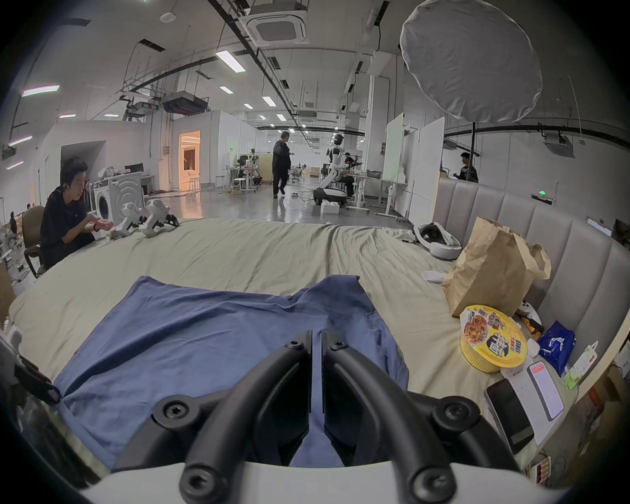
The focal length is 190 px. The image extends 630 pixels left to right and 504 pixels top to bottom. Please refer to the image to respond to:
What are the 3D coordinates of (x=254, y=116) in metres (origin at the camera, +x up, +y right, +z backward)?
(5.180, -2.333, -6.082)

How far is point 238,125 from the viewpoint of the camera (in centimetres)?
603.1

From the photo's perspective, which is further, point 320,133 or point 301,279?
point 320,133

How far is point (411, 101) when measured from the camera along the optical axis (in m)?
4.70

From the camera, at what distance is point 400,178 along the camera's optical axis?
10.959 feet

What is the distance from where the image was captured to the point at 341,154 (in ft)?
11.93

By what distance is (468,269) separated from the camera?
1.169 ft

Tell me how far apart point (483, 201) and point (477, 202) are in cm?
3.4

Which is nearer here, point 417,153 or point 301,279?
point 301,279

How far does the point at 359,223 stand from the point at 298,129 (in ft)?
16.60

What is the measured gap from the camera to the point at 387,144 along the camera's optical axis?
12.435 feet

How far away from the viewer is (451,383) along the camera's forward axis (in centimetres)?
23.3

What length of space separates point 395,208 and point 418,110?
4.28 metres

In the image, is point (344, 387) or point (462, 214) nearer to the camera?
point (344, 387)

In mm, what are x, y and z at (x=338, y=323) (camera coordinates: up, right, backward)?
(-142, 46, -369)

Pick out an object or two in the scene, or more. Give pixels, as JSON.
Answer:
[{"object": "paper bag", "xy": [493, 271]}, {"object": "white headset", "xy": [438, 238]}, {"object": "yellow noodle bowl", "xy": [493, 341]}]

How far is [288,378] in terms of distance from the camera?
68 millimetres

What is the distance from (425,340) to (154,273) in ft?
2.42
